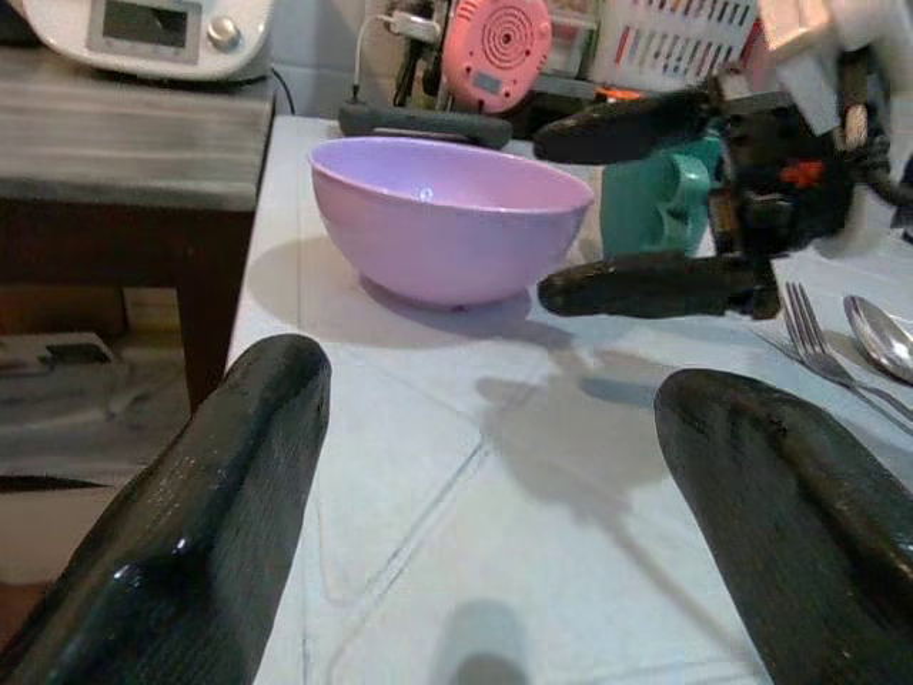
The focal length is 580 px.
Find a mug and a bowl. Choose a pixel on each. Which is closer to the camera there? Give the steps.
Mug: at (654, 196), depth ~ 32.0 cm
Bowl: at (451, 224), depth ~ 23.8 cm
Comparison: 23.8 < 32.0
Closer: bowl
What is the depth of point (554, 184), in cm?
32.9
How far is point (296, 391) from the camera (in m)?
0.08
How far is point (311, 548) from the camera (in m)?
0.15
